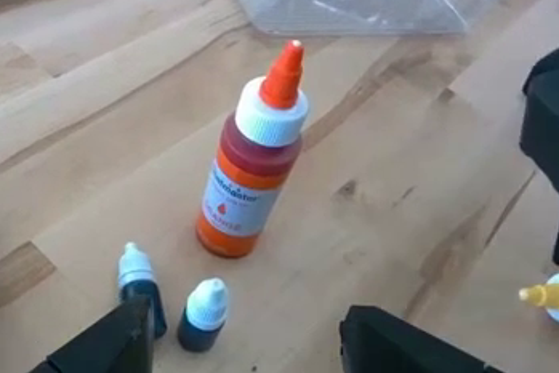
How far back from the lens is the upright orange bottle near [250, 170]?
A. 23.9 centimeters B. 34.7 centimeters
A

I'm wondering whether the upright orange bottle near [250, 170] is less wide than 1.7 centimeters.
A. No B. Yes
A

